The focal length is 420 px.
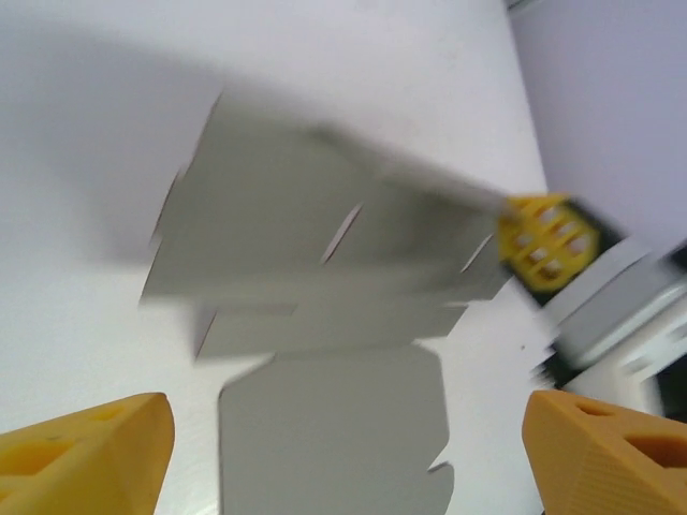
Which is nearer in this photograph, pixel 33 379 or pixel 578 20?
pixel 33 379

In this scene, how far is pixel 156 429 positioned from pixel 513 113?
25.64 inches

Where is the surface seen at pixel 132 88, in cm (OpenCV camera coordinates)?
(-11.2, -9.1, 22.6)

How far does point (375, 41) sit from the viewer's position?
1.304 feet

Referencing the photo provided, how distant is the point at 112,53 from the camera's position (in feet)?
0.727

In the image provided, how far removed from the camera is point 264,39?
0.300 meters

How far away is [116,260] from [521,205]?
20.5 cm

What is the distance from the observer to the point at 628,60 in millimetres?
607

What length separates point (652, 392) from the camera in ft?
0.570

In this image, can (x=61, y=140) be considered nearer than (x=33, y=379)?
No

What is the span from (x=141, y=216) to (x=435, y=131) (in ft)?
1.070

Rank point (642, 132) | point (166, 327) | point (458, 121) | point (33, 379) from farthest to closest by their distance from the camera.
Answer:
point (642, 132), point (458, 121), point (166, 327), point (33, 379)

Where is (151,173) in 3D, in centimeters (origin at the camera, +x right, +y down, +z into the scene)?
(-10.1, -4.5, 22.5)

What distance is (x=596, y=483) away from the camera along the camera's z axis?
66 millimetres

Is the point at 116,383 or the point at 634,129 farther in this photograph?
the point at 634,129

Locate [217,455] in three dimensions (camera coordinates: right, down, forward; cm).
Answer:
(-6.4, 10.3, 21.9)

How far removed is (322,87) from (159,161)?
15.8 centimetres

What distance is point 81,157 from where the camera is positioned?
202mm

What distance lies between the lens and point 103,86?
215 mm

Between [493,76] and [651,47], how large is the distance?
0.229 meters

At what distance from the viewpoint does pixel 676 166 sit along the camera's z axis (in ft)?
1.903

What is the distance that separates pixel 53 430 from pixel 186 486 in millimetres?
158

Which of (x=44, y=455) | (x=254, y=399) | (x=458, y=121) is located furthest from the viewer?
(x=458, y=121)
